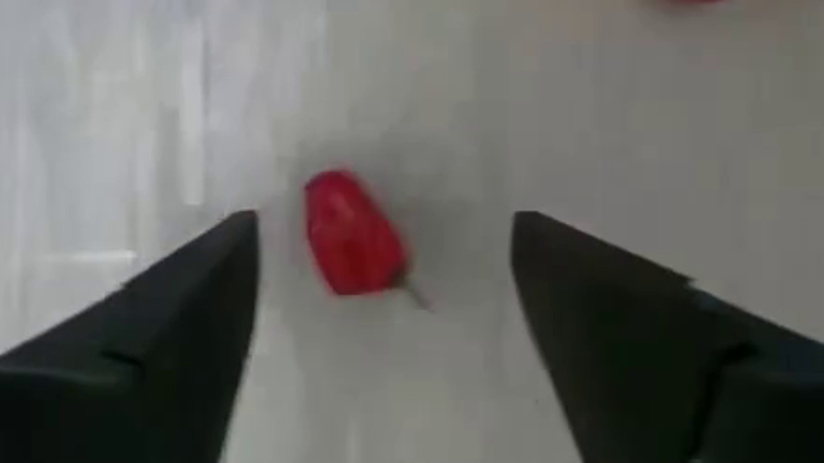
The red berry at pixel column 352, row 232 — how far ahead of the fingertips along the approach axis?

4.8 centimeters

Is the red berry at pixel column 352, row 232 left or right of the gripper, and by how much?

0.5 centimeters to the left

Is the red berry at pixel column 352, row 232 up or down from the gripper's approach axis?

down

